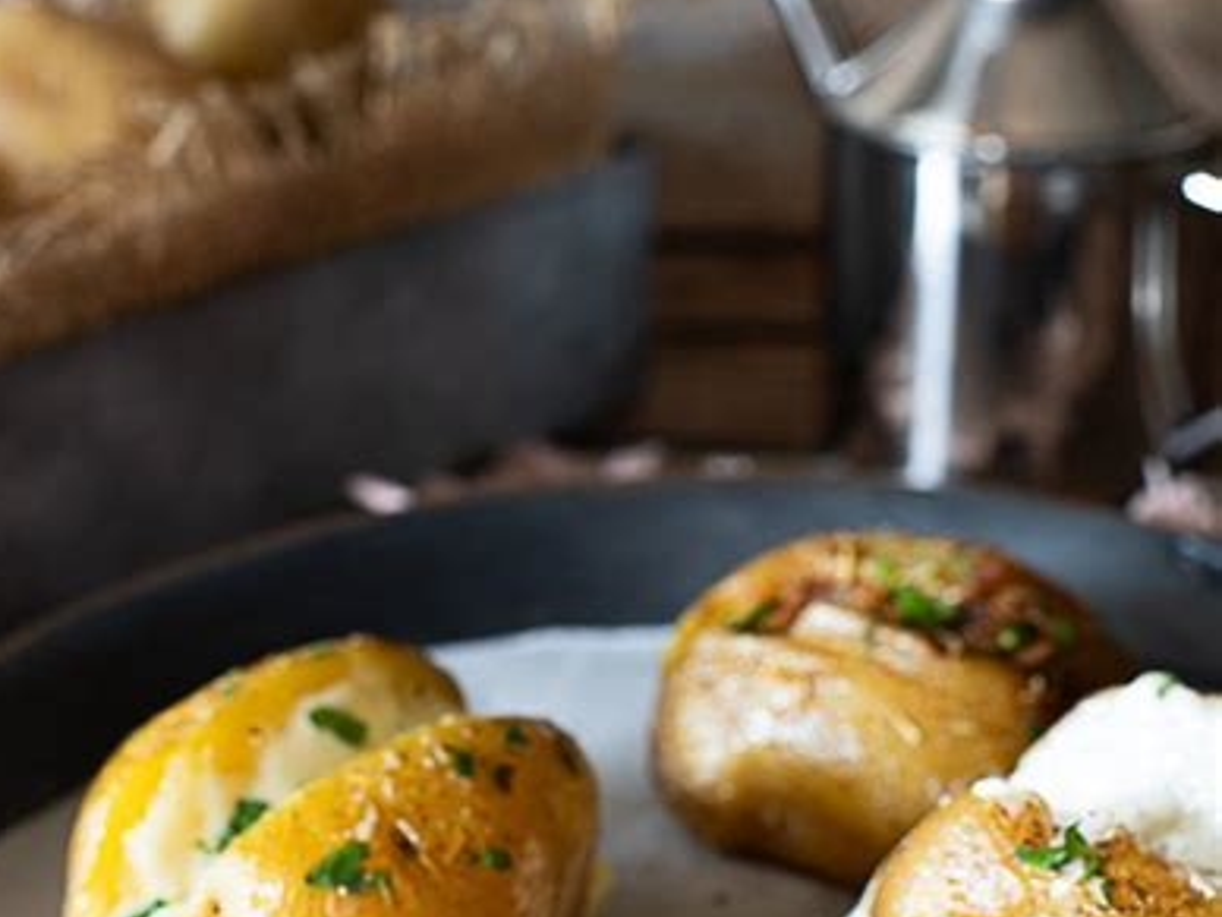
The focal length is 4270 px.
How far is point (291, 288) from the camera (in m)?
0.778
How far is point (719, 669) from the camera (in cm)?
63.0
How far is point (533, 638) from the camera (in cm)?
71.0
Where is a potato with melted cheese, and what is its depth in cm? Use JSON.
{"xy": [861, 691], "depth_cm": 61.4}
